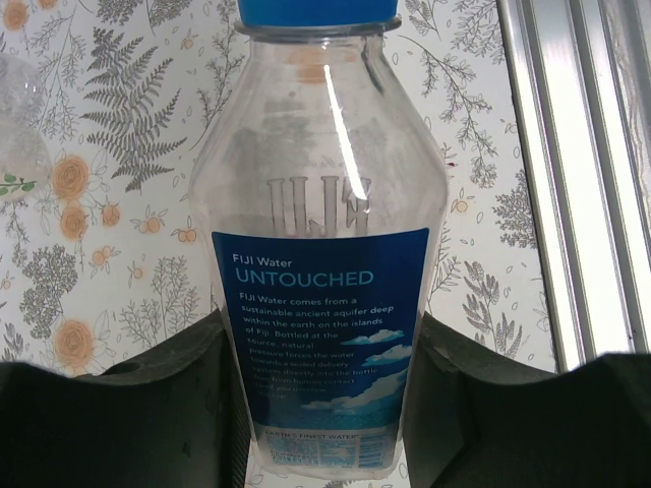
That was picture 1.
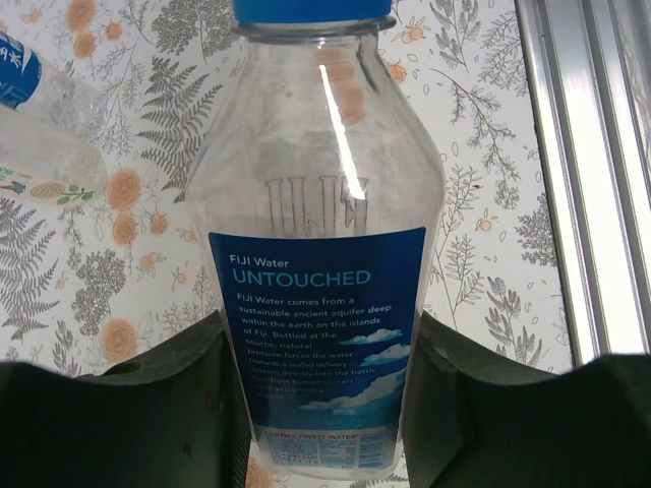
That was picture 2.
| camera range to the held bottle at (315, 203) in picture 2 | 7.2 cm. |
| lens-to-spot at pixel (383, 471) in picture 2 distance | 12.5 cm. |
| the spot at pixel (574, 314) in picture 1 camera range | 26.0 cm. |
